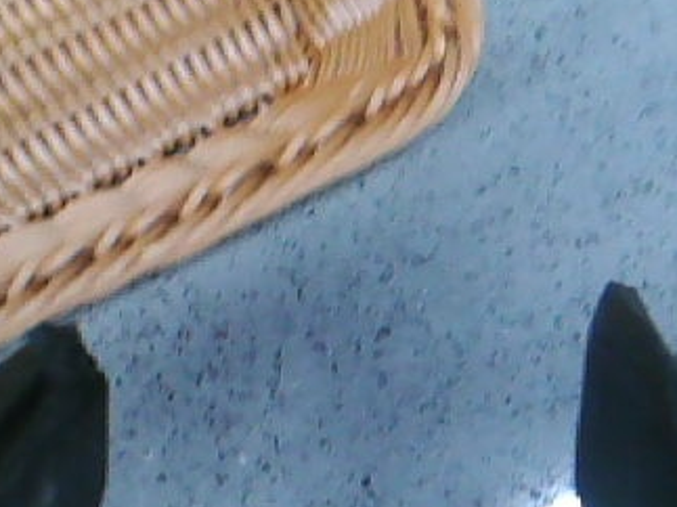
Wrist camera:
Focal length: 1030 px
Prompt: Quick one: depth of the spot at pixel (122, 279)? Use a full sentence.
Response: In this image, the depth of the spot at pixel (122, 279) is roughly 23.4 centimeters.

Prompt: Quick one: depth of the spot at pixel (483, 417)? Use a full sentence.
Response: In this image, the depth of the spot at pixel (483, 417) is roughly 28.7 centimeters.

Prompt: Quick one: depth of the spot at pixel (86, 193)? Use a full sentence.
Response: In this image, the depth of the spot at pixel (86, 193) is roughly 29.3 centimeters.

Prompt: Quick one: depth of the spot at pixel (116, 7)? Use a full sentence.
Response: In this image, the depth of the spot at pixel (116, 7) is roughly 30.3 centimeters.

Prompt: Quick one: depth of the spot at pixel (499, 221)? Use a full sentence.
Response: In this image, the depth of the spot at pixel (499, 221) is roughly 29.7 centimeters.

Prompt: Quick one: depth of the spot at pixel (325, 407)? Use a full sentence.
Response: In this image, the depth of the spot at pixel (325, 407) is roughly 29.0 centimeters.

